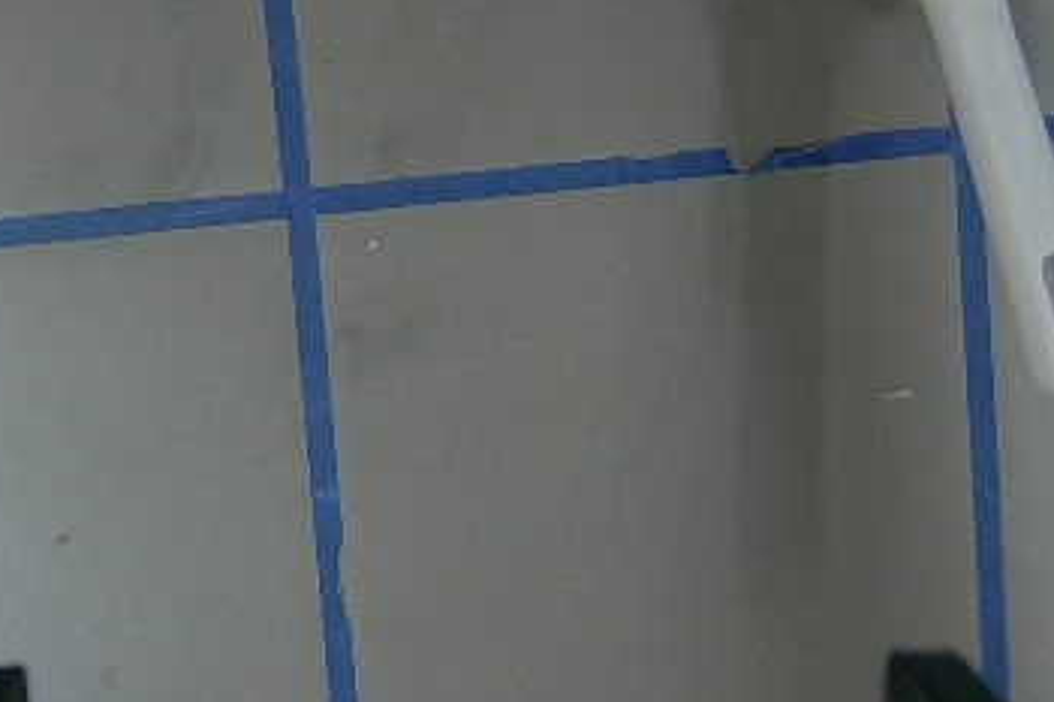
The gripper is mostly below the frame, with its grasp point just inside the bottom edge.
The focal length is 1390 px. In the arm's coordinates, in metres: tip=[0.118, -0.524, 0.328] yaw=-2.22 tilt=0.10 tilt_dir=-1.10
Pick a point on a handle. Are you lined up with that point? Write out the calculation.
Handle: pixel (1040, 257)
Going straight down, the gripper lands at: (345, 347)
Error right in the image ≈ 0.206 m
Error up in the image ≈ 0.032 m
Image right, in the arm's axes = (cos(yaw), sin(yaw)) = (cos(-2.22), sin(-2.22)) = (-0.605, -0.797)
Image up, in the arm's axes = (-sin(yaw), cos(yaw)) = (0.797, -0.605)
Move = error right × image right + error up × image up = 0.206 × (-0.605, -0.797) + 0.032 × (0.797, -0.605) = (-0.099, -0.184) m
New position = tip + move = (0.118, -0.524) + (-0.099, -0.184) = (0.019, -0.708) m
Length of the move = √((-0.099)² + (-0.184)²) = 0.209 m
Lined up (within 0.02 m)? 0.209 ≥ 0.02, so no
